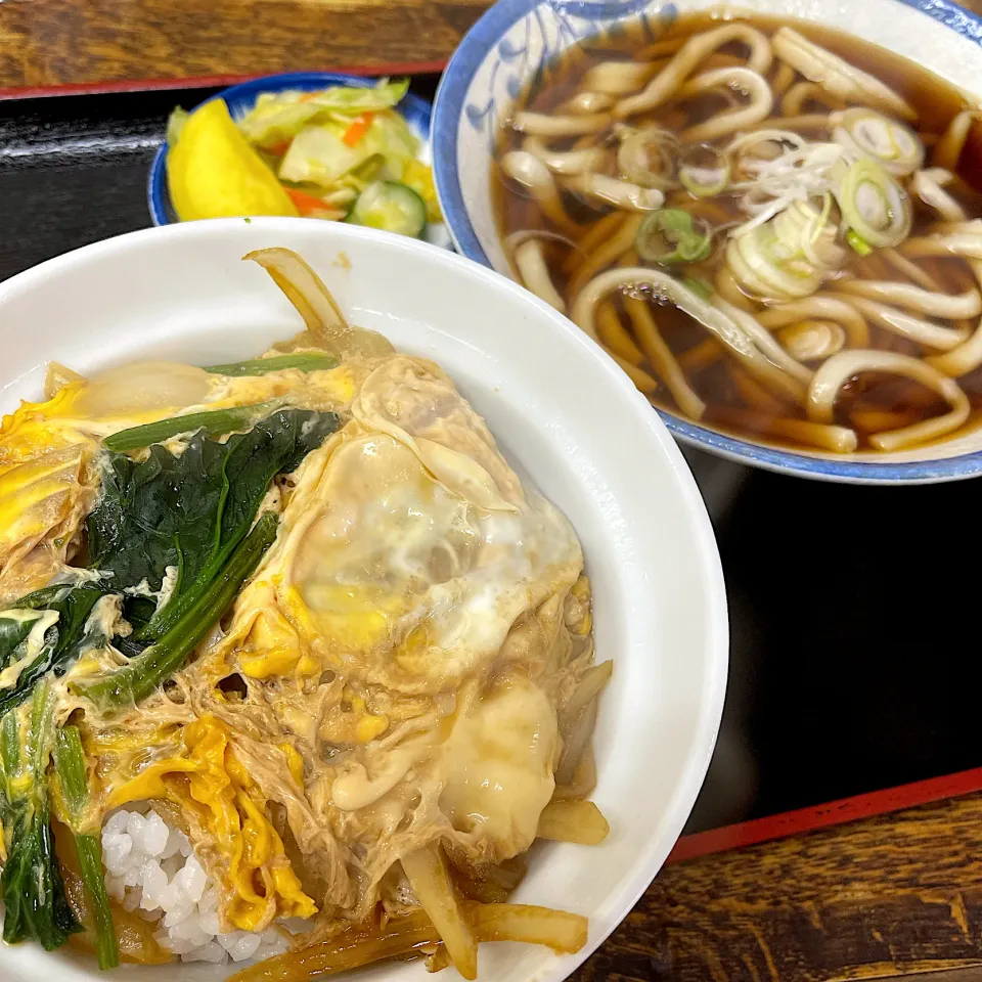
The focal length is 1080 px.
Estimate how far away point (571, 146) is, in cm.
33.3
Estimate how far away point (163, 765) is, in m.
0.197
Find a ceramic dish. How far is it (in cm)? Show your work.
Position in the image: (285, 84)
Endpoints: (157, 151), (429, 115)
Size in the image = sqrt((429 - 157)^2 + (151 - 115)^2) = 274 px
Actual size: about 8.8 cm
Distance from the camera = focal length * actual size / size in the image = 1080 * 8.8 / 274 = 34.7 cm
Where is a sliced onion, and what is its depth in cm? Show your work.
Position in the image: (318, 305)
Endpoints: (260, 249), (372, 357)
Size in the image = sqrt((372 - 260)^2 + (357 - 249)^2) = 156 px
Actual size: about 3.6 cm
Distance from the camera = focal length * actual size / size in the image = 1080 * 3.6 / 156 = 24.9 cm
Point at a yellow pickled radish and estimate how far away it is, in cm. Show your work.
Position in the image: (220, 171)
Endpoints: (181, 133), (295, 215)
Size in the image = sqrt((295 - 181)^2 + (215 - 133)^2) = 140 px
Actual size: about 4.1 cm
Distance from the camera = focal length * actual size / size in the image = 1080 * 4.1 / 140 = 31.6 cm
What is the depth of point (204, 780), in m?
0.199
